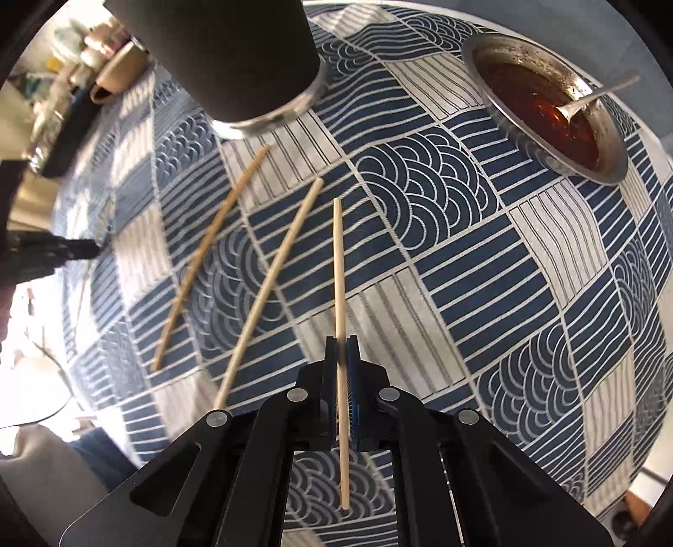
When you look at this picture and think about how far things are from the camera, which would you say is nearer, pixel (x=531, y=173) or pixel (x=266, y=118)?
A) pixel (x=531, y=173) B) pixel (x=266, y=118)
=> A
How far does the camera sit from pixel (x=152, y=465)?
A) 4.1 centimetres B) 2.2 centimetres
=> A
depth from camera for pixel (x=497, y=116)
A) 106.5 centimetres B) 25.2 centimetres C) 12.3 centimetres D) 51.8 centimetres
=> C
